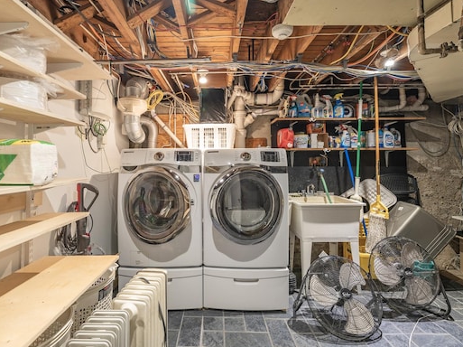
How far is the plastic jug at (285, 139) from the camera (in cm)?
330.9
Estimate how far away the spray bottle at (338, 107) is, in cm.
330.1
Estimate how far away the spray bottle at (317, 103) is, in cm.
331.8
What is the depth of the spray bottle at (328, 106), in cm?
330.7
